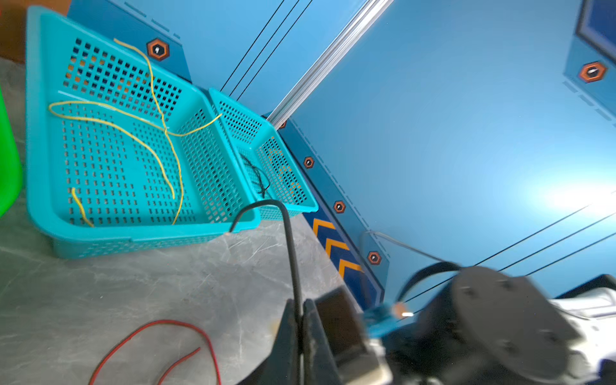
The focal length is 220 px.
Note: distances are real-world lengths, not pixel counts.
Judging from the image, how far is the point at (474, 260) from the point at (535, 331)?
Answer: Close to 58.8 centimetres.
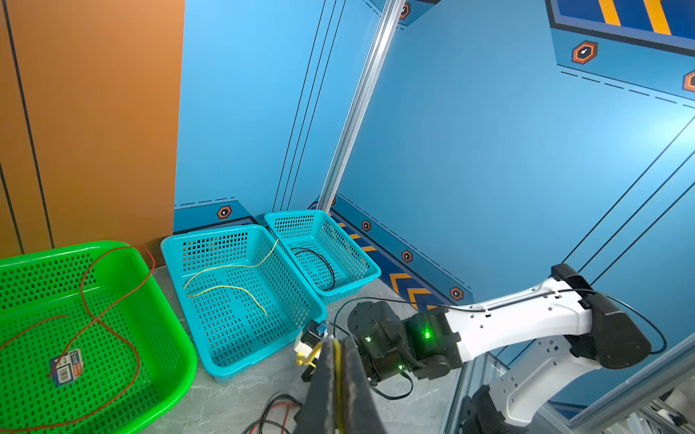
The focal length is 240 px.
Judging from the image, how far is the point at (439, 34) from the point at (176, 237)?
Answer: Close to 89.2 centimetres.
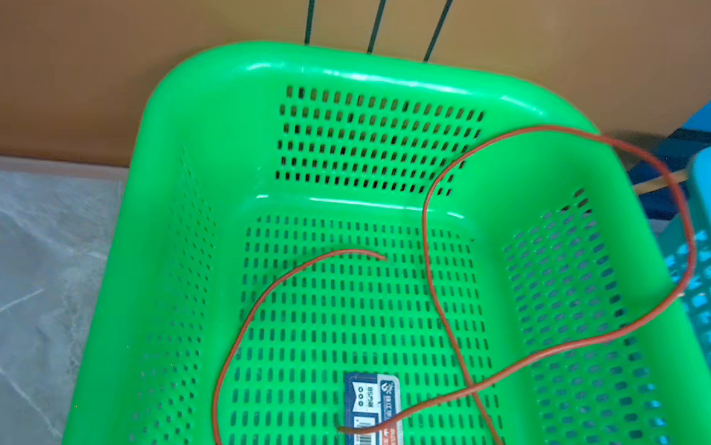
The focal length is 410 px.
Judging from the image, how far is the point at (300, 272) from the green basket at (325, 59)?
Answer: Close to 12.4 centimetres.
